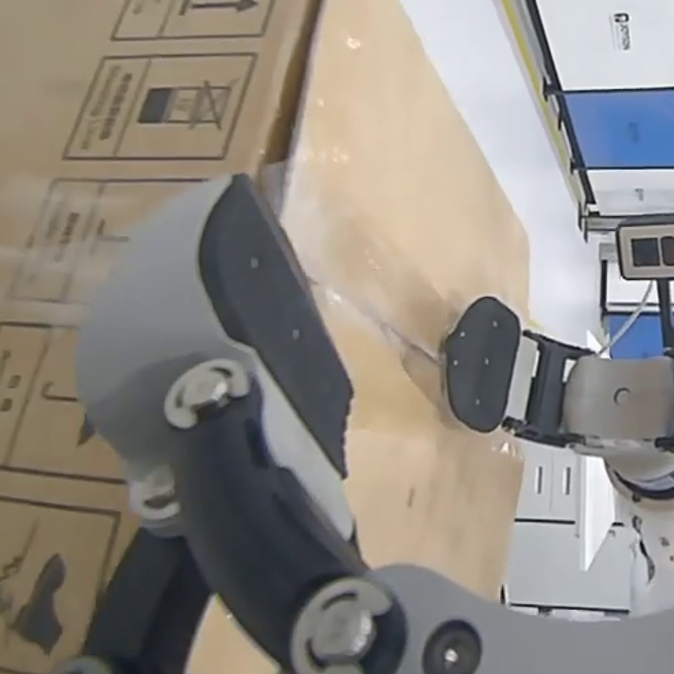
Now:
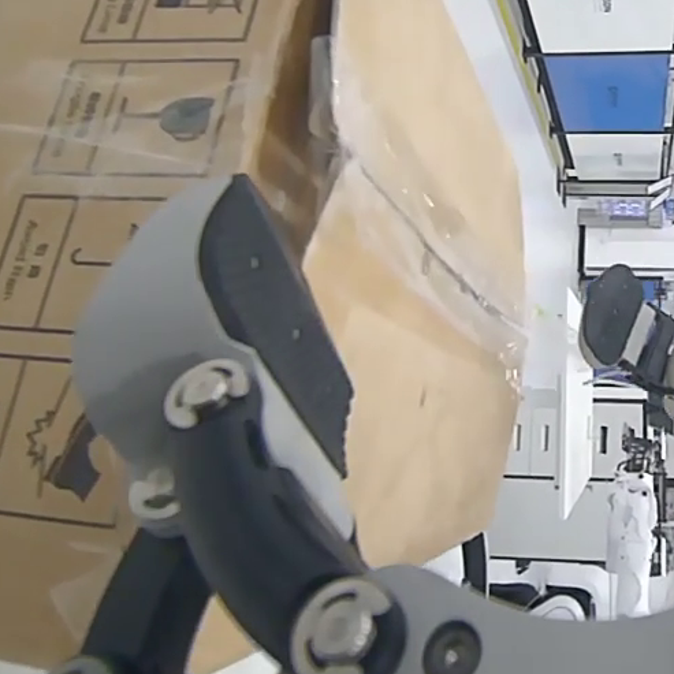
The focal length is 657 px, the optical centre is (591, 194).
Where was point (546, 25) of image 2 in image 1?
[566, 63]
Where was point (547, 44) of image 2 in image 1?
[567, 81]
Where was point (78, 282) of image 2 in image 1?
[49, 417]
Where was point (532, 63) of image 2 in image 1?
[553, 101]
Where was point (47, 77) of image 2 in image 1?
[28, 195]
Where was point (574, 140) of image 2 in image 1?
[595, 175]
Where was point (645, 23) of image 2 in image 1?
[664, 60]
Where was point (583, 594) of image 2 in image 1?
hidden
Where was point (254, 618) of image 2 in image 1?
on the gripper
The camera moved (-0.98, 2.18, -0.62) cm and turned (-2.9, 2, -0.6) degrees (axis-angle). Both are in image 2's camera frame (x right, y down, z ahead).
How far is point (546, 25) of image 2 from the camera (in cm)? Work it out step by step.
Match in image 1: (566, 63)
Lens distortion: small
Corrected for the turn = (566, 63) rotated by (2.9, -2, 0.6) degrees = (544, 27)
Disparity in x = 544 − 546 = -2 px, too small to triangulate
Depth by eye ≈ 401.5 cm
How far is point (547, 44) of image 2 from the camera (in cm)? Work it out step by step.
Match in image 1: (567, 81)
Lens distortion: small
Corrected for the turn = (567, 81) rotated by (2.9, -2, 0.6) degrees = (545, 46)
Disparity in x = 545 − 547 = -2 px, too small to triangulate
Depth by eye ≈ 421.0 cm
